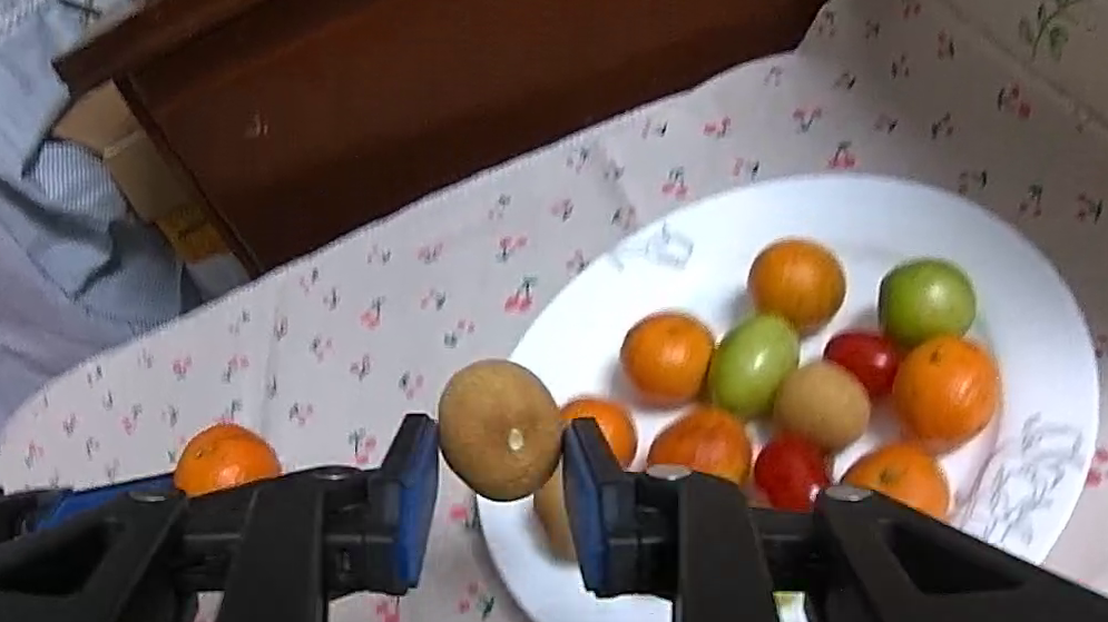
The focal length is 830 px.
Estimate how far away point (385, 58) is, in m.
0.438
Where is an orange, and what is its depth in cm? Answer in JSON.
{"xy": [949, 384], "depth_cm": 20.3}
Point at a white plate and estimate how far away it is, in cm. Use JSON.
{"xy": [1017, 479], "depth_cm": 18.8}
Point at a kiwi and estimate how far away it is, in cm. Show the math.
Position in the image: (497, 414)
Edges: (500, 359), (500, 500)
Span in pixels = 500 - 359 = 141 px
Physical span ≈ 2.6 cm
Distance = focal length * physical span / span in pixels = 830 * 2.6 / 141 = 15.3 cm
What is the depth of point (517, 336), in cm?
33.9
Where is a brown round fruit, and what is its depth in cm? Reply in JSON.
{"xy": [819, 404], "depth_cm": 22.6}
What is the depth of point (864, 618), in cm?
6.7
